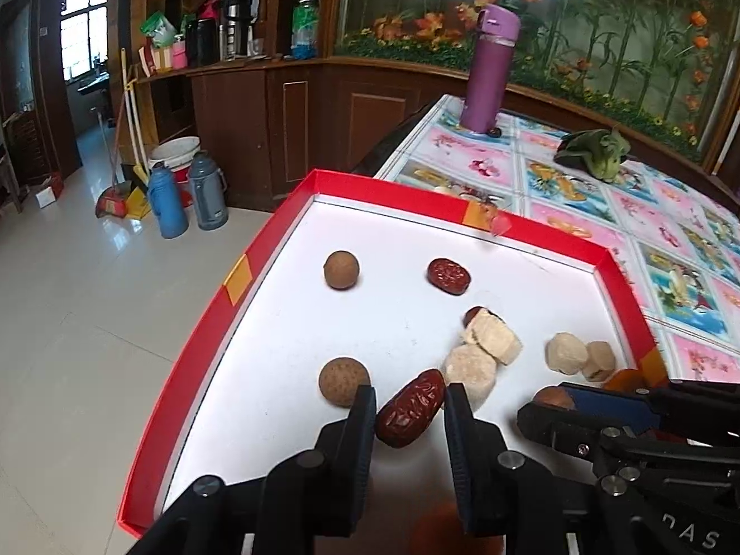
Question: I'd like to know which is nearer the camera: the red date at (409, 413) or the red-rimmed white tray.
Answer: The red date is nearer.

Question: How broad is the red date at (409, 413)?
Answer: 15mm, roughly.

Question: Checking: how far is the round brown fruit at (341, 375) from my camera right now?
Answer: Around 138mm.

